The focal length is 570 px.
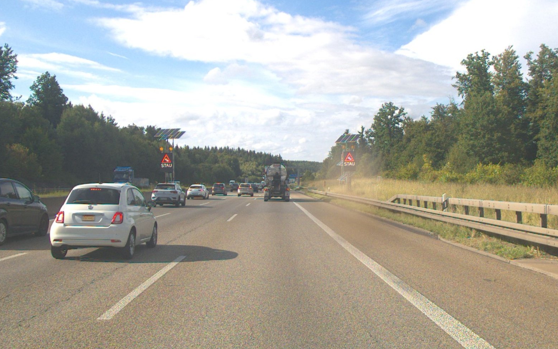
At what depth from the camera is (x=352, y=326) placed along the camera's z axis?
6387 mm

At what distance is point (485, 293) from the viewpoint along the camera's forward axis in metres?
8.53

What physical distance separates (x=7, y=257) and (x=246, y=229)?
9.89 metres

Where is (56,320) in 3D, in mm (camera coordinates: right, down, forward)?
(-2599, 1622, 6725)

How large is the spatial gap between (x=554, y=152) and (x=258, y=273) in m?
75.8

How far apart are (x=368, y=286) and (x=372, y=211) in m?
23.4

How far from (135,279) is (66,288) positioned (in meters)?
1.36

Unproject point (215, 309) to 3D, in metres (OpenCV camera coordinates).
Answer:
(-0.81, 1.65, 7.34)

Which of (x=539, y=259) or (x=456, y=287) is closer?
(x=456, y=287)

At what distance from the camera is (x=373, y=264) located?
11.8 m

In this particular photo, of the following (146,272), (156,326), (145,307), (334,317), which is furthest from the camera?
(146,272)

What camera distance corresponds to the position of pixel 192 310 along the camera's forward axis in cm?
729

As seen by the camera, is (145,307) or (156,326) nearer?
(156,326)

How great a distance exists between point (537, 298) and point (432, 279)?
6.38ft

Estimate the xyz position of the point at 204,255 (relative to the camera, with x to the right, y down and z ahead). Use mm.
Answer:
(-1669, 1742, 12935)

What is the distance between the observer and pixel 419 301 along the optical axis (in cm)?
785

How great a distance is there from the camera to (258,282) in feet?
30.7

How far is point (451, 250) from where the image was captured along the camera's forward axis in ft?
47.0

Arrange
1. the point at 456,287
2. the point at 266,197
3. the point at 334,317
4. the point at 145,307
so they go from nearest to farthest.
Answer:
the point at 334,317 < the point at 145,307 < the point at 456,287 < the point at 266,197

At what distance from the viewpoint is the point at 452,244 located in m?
15.6

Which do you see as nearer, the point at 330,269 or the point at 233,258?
the point at 330,269

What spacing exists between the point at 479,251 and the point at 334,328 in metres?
8.37

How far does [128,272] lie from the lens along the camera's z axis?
1050cm
